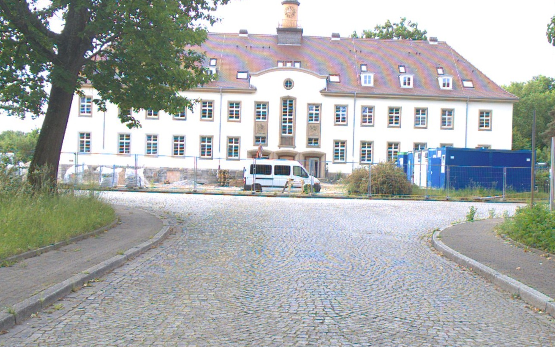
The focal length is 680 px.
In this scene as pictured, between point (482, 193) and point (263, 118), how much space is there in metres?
36.4

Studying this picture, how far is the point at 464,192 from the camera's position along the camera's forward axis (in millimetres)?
42806

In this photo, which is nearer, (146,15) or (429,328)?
(429,328)

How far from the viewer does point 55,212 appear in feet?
47.3

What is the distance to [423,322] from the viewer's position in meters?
7.12

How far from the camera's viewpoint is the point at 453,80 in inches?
3023

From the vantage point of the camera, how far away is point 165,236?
15.8m

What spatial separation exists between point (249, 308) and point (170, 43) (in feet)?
39.6

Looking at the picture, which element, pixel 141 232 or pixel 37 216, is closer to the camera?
pixel 37 216

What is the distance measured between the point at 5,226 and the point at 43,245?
0.70 meters

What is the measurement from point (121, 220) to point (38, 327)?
38.6 feet

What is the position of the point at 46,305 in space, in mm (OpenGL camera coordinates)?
(-2606, -1418, -7852)

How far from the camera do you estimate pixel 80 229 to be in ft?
46.4

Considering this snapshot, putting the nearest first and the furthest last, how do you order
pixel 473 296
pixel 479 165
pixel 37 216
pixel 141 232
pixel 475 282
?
pixel 473 296
pixel 475 282
pixel 37 216
pixel 141 232
pixel 479 165

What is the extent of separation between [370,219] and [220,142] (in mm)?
54418

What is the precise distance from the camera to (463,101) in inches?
2952

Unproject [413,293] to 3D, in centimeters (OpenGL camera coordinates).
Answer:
(176, -148, -874)

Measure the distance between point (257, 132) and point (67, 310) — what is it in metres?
67.8

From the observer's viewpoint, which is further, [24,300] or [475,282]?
[475,282]

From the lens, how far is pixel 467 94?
74.4m

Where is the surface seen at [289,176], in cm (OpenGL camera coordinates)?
(85, -20, -4666)

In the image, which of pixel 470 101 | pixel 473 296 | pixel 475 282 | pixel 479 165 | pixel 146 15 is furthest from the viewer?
pixel 470 101

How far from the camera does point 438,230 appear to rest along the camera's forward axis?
17873mm
